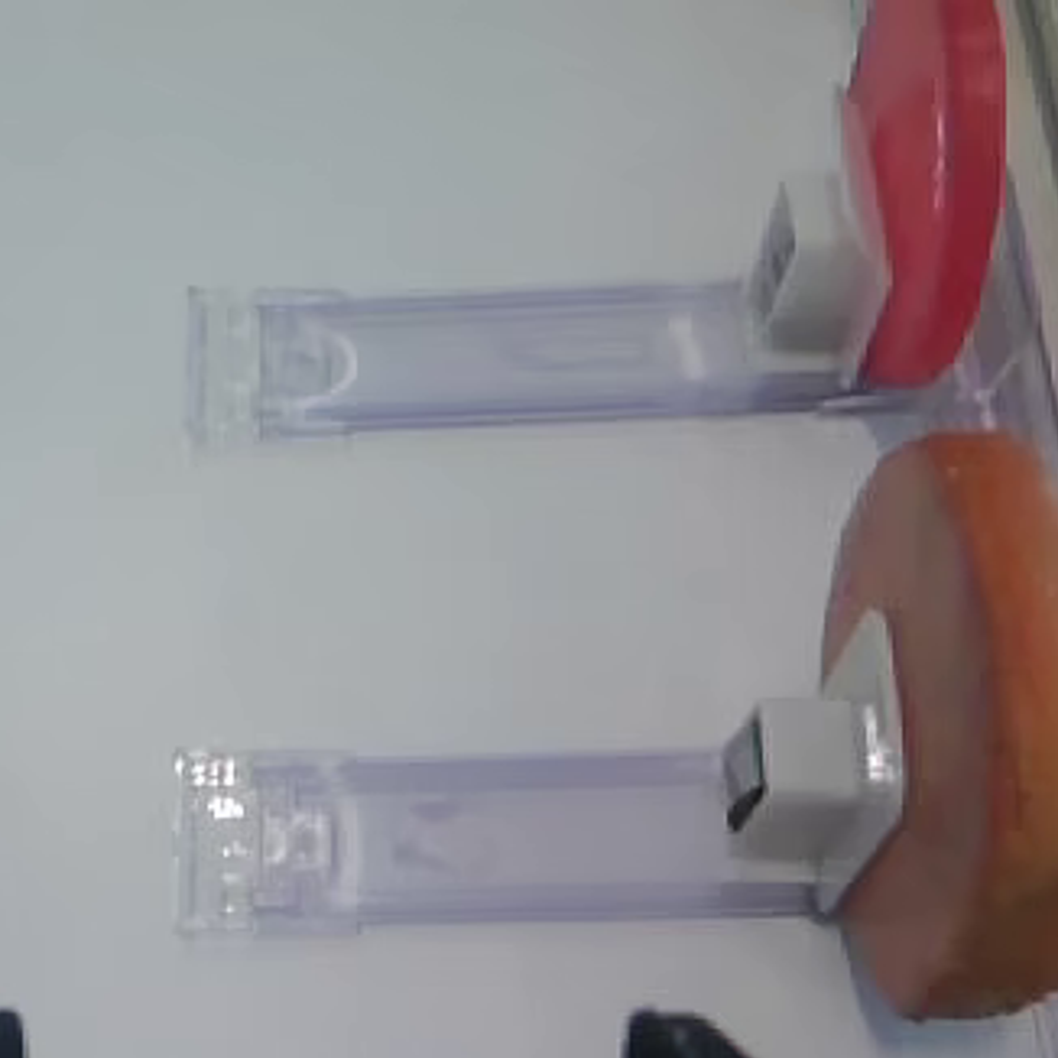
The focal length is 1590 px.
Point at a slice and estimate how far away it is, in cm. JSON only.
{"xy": [971, 910], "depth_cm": 23.1}
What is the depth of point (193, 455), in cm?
35.7
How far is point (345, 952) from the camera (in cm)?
31.0
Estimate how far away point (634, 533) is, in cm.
34.1
